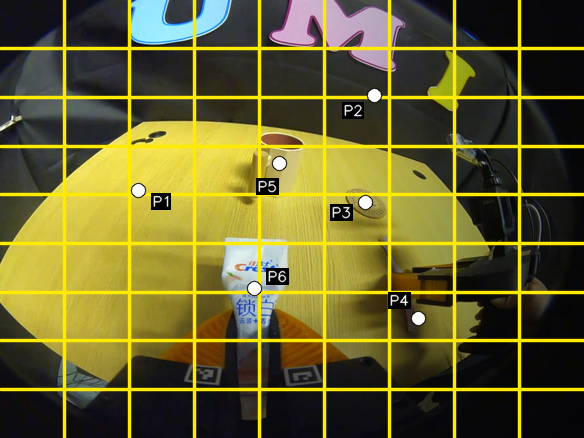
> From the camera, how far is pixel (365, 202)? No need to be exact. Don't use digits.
forty-one centimetres
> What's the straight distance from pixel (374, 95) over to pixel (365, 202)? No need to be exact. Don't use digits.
thirty-seven centimetres
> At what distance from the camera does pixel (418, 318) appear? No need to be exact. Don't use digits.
twenty-four centimetres
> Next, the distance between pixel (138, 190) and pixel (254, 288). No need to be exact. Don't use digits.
thirty-one centimetres
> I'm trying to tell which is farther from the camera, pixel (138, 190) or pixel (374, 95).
pixel (374, 95)
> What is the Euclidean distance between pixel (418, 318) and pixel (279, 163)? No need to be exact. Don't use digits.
thirty-five centimetres
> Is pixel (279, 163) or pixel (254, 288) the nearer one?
pixel (254, 288)
